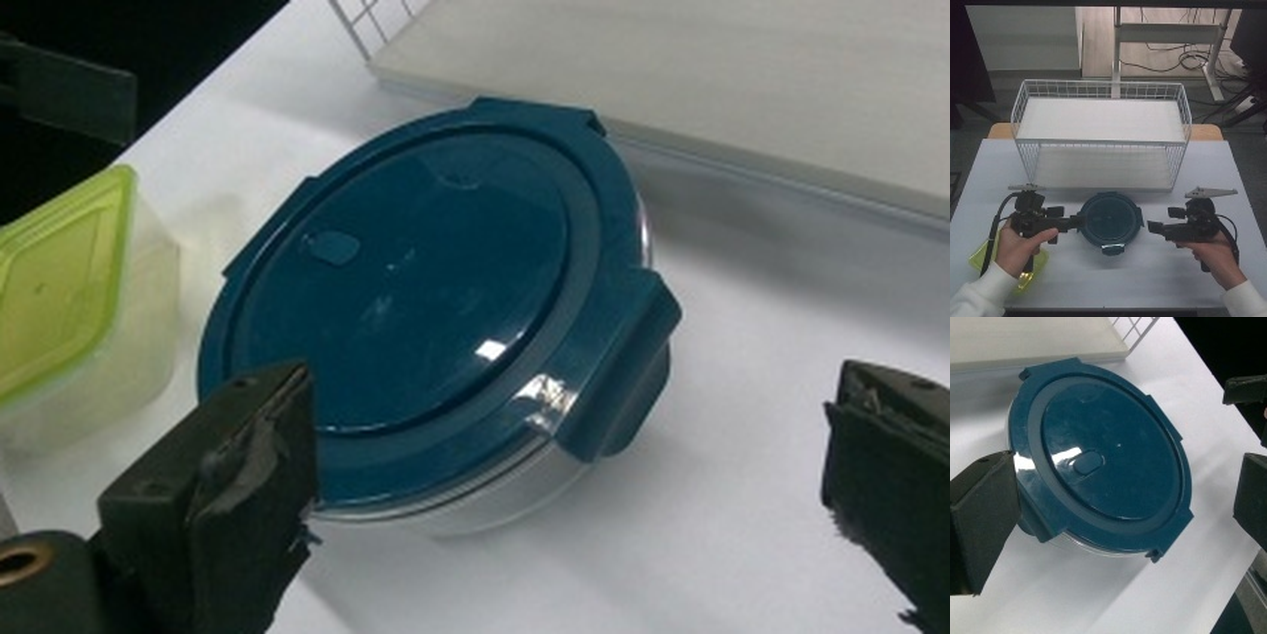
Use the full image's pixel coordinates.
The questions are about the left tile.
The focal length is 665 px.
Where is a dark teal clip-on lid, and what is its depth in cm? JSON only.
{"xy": [433, 306], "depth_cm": 18.6}
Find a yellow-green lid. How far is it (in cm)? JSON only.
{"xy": [37, 321], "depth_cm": 31.1}
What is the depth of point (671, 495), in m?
0.20
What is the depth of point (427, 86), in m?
0.37
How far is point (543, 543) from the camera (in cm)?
21.2
